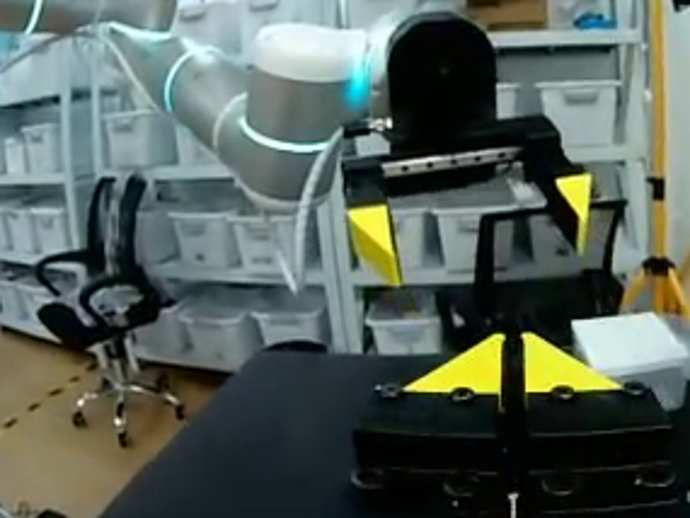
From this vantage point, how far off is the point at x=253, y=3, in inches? 72.2
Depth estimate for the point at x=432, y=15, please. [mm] 276
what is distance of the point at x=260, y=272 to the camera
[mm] 2012
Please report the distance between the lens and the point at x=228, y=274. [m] 2.086
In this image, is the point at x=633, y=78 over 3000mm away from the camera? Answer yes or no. No.
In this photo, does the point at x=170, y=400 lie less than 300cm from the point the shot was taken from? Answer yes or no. Yes.
